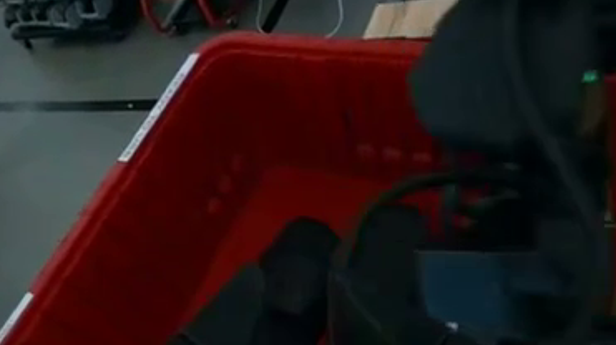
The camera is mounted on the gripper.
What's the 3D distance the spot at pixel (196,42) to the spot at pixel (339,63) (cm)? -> 217
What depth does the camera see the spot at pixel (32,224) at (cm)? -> 214
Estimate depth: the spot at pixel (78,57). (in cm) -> 285
